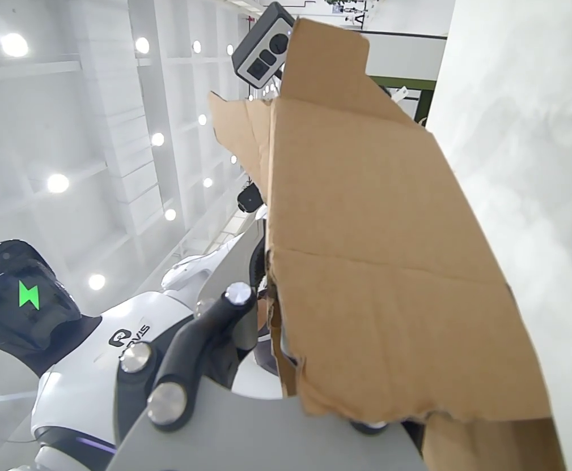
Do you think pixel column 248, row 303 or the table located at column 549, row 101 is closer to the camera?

pixel column 248, row 303

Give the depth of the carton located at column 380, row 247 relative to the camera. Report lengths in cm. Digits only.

7.8

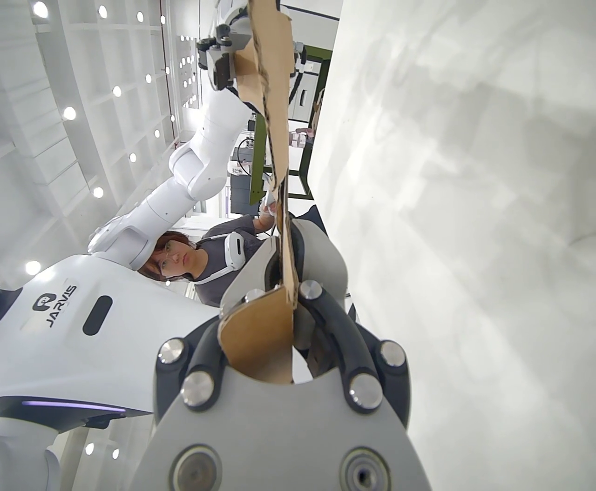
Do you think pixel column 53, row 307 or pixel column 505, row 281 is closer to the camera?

pixel column 505, row 281

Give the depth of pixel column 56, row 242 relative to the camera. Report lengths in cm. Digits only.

349.7

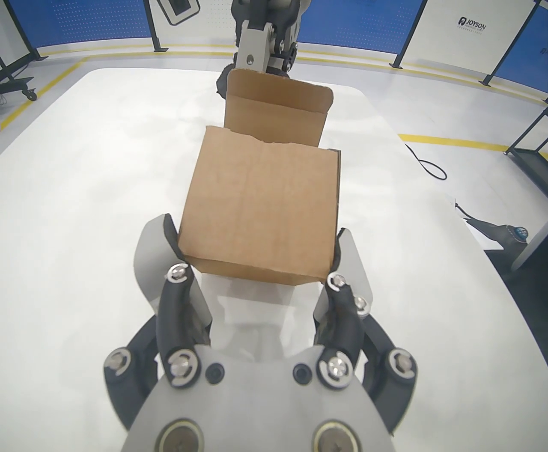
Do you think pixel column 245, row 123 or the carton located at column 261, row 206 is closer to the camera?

carton located at column 261, row 206

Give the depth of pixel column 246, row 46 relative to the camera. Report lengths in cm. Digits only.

13.7

